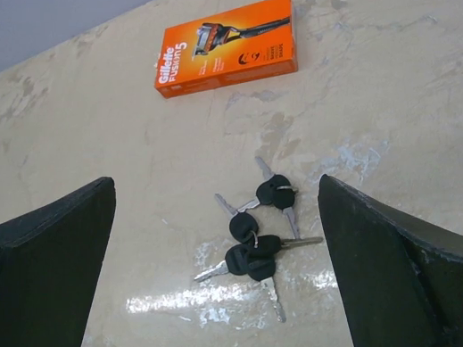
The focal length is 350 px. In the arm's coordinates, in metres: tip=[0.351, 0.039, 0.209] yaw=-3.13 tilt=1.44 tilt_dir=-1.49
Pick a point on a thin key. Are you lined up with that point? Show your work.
Thin key: pixel (268, 284)
Where the gripper would land if lowered vertically: (314, 269)
Offset right in the image ≈ -0.042 m
Offset up in the image ≈ -0.010 m
Image right, in the arm's axes = (cos(yaw), sin(yaw)) = (cos(-3.13), sin(-3.13)) = (-1.000, -0.012)
Image up, in the arm's axes = (-sin(yaw), cos(yaw)) = (0.012, -1.000)
Move = offset right × image right + offset up × image up = -0.042 × (-1.000, -0.012) + (-0.010) × (0.012, -1.000) = (0.042, 0.011) m
New position = tip + move = (0.351, 0.039) + (0.042, 0.011) = (0.393, 0.050) m
Length of the move = √(0.042² + 0.011²) = 0.043 m
Lined up (within 0.02 m)? 0.043 ≥ 0.02, so no
